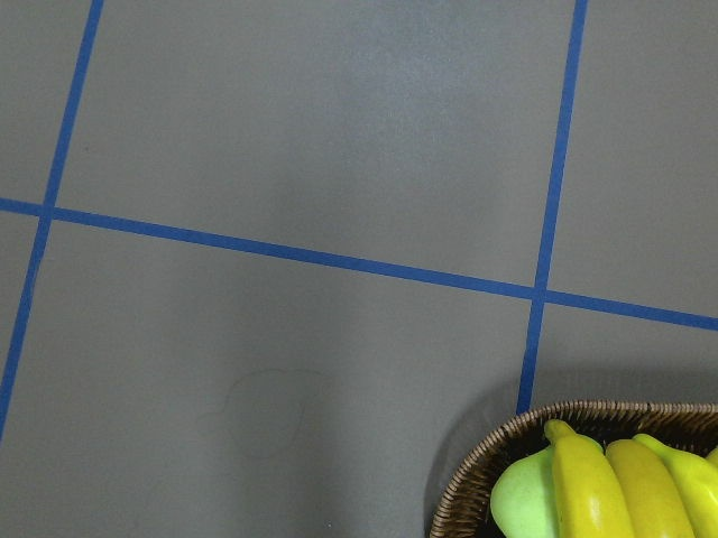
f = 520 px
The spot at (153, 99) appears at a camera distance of 0.427 metres.
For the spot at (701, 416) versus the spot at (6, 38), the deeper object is the spot at (6, 38).
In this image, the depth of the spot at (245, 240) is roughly 0.417 metres.
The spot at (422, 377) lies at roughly 0.407 metres from the camera.
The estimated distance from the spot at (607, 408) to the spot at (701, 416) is 0.071 metres.
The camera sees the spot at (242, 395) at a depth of 0.407 metres.
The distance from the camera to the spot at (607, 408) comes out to 0.360 metres.
